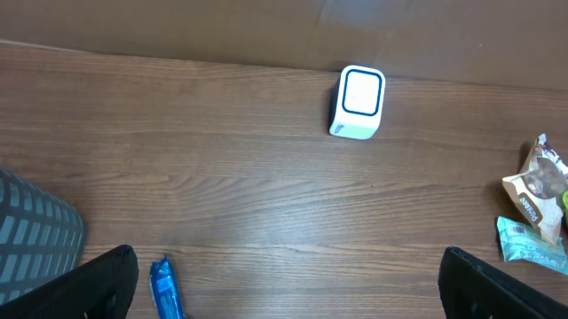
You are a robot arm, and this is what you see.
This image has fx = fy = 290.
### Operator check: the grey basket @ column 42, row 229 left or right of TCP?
left

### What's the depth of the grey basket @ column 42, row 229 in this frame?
332 mm

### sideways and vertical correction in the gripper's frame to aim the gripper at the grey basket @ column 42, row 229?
285 mm to the left, 146 mm down

